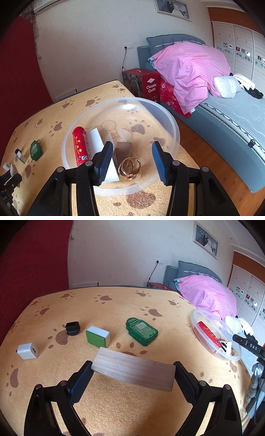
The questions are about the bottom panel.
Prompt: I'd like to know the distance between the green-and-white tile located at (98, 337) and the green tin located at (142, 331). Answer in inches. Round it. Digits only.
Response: 3

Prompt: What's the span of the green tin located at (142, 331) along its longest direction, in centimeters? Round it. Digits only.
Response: 7

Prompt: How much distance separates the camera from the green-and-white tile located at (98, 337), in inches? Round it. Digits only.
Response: 6

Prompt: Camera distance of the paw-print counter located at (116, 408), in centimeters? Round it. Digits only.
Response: 11

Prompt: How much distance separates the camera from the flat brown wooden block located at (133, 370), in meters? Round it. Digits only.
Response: 0.10

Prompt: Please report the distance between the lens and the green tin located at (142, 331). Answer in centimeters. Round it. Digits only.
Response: 19

